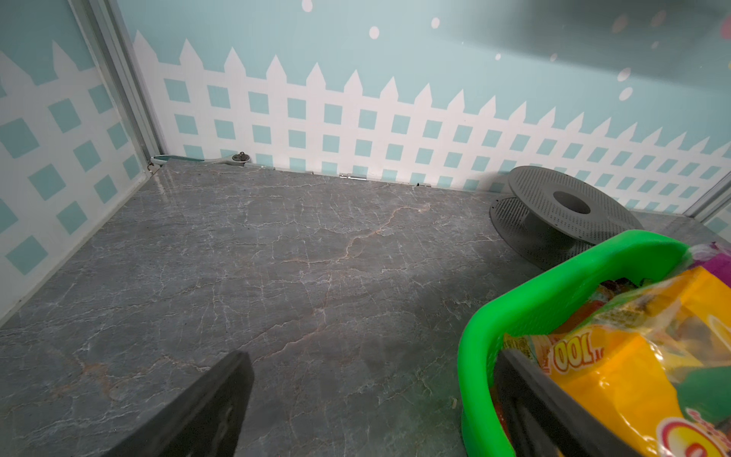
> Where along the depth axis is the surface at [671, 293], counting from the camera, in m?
Approx. 0.154 meters
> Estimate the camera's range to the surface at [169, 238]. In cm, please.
Approx. 31.1 centimeters
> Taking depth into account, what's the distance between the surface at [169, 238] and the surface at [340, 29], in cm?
Approx. 34.9 centimeters
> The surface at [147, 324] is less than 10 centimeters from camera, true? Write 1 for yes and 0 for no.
0
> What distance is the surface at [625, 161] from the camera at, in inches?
Approx. 20.9 inches
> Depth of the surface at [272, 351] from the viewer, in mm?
Approx. 234 millimeters
